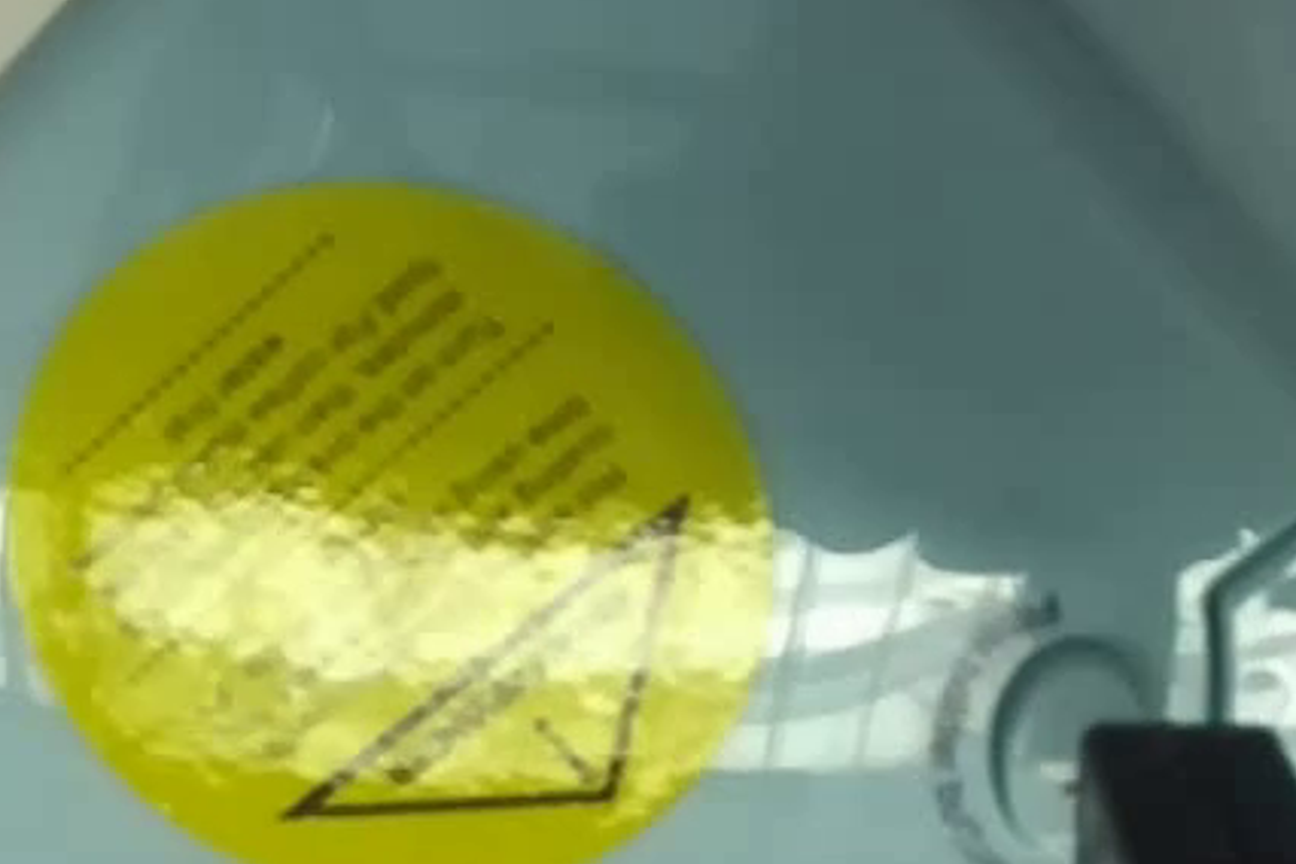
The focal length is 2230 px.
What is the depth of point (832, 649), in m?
0.19
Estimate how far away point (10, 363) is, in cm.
18.3
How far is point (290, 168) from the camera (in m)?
0.18
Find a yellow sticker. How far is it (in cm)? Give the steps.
Position in the image: (387, 536)
Opposite edges: (7, 541), (780, 541)
Size in pixels = 780 - 7 = 773 px
Actual size ≈ 6.6 cm
Depth = focal length × actual size / size in pixels = 2230 × 6.6 / 773 = 19.0 cm
